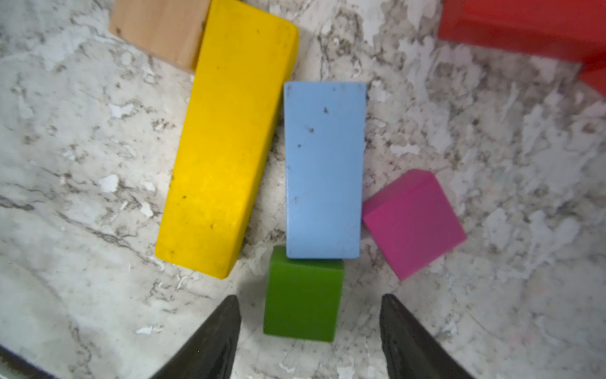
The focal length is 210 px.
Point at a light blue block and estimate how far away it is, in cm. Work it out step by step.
Position in the image: (325, 108)
Endpoints: (286, 170), (362, 170)
Apparent size = 362 - 286 = 76 px
True size ≈ 2.8 cm
Distance from the camera = focal length * true size / apparent size = 210 * 2.8 / 76 = 7.7 cm
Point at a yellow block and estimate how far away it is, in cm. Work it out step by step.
Position in the image: (249, 42)
Endpoints: (183, 128), (268, 148)
Apparent size = sqrt((268 - 183)^2 + (148 - 128)^2) = 87 px
True size ≈ 3.1 cm
Distance from the camera = focal length * true size / apparent size = 210 * 3.1 / 87 = 7.5 cm
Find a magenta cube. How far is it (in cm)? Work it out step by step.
Position in the image: (409, 217)
Endpoints: (377, 244), (447, 199)
Apparent size = sqrt((447 - 377)^2 + (244 - 199)^2) = 83 px
True size ≈ 3.0 cm
Distance from the camera = focal length * true size / apparent size = 210 * 3.0 / 83 = 7.6 cm
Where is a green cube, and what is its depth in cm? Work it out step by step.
Position in the image: (306, 282)
Endpoints: (296, 337), (308, 259)
Apparent size = sqrt((308 - 296)^2 + (337 - 259)^2) = 79 px
True size ≈ 3.2 cm
Distance from the camera = focal length * true size / apparent size = 210 * 3.2 / 79 = 8.5 cm
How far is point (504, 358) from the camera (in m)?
0.11
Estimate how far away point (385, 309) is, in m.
0.09
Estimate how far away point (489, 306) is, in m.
0.10
